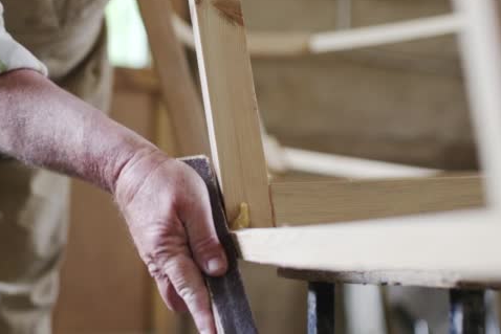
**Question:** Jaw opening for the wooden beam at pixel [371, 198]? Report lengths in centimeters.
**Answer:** About 4.1 centimeters

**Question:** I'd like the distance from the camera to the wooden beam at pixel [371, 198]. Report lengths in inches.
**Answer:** About 46.2 inches

